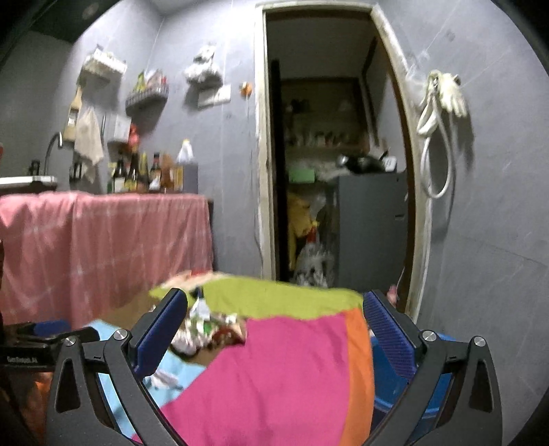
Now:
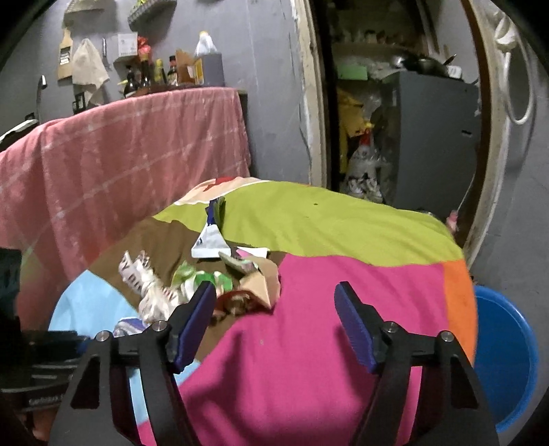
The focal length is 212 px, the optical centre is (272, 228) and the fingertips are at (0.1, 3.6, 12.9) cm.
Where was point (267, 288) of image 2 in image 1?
[241, 331]
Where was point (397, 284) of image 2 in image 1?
[316, 327]
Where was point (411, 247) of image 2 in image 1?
[325, 307]
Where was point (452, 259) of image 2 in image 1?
[349, 308]
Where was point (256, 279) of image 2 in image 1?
[235, 325]
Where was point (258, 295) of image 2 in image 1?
[236, 332]
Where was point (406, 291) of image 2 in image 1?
[321, 329]
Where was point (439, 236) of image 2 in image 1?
[346, 298]
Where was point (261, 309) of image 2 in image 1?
[238, 342]
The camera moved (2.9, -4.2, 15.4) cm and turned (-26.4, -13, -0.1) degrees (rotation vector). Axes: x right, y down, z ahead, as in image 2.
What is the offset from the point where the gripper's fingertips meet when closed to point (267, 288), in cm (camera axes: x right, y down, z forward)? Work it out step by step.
In image 1: (241, 331)
Lens distortion: too large to triangulate
Depth ≈ 16.9 cm
Right of the camera = (x - centre x) * depth / focal length = (267 - 272) * 16.9 / 212 = -0.4 cm
Down from the camera = (y - centre y) * depth / focal length = (288 - 228) * 16.9 / 212 = 4.8 cm
From the fingertips = (right, down, depth) - fingertips = (-0.4, 4.8, 16.9) - (0.1, 3.6, 12.9) = (-0.5, 1.2, 4.0) cm
Between the fingers? no
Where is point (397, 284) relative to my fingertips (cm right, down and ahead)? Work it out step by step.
In image 1: (316, 327)
Lens distortion: too large to triangulate
Depth ≈ 16.0 cm
Right of the camera ≈ 11.2 cm
Down from the camera ≈ 5.0 cm
From the fingertips = (right, down, depth) - fingertips = (11.2, 5.0, 16.0) - (0.1, 3.6, 12.9) = (11.1, 1.4, 3.1) cm
Between the fingers? no
